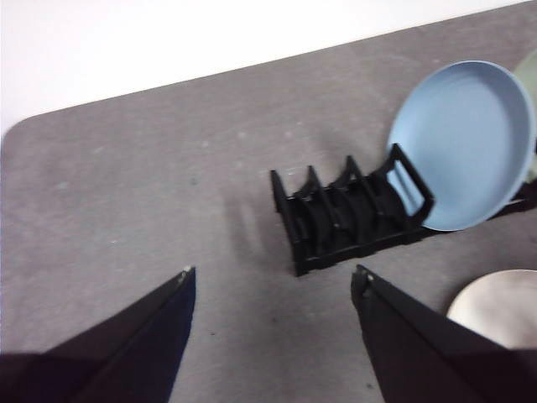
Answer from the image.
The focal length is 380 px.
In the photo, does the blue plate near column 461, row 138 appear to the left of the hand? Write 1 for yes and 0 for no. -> 0
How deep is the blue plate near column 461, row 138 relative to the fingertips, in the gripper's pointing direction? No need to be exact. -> Roughly 0.35 metres.
